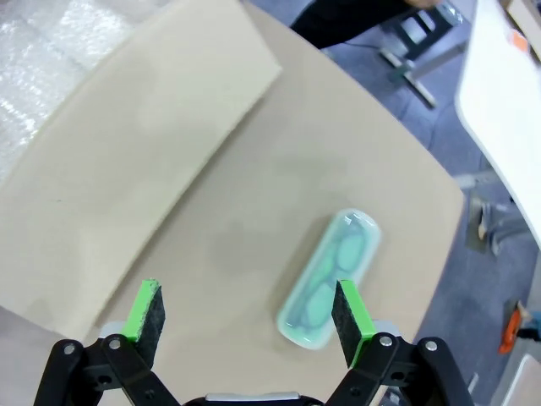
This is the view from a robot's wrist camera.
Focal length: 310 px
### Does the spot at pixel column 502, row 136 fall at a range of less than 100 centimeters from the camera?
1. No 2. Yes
2. Yes

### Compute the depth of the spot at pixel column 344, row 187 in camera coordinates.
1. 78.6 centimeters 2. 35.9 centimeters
2. 35.9 centimeters

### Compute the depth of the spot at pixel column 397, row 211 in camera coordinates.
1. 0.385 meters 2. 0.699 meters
1. 0.385 meters

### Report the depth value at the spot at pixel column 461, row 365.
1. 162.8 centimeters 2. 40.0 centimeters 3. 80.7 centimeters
1. 162.8 centimeters

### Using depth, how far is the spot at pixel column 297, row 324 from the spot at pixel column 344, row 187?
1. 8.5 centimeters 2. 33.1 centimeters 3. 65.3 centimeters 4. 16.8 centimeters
4. 16.8 centimeters

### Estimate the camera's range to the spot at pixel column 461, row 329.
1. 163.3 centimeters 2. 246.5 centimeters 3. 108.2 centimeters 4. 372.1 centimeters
1. 163.3 centimeters

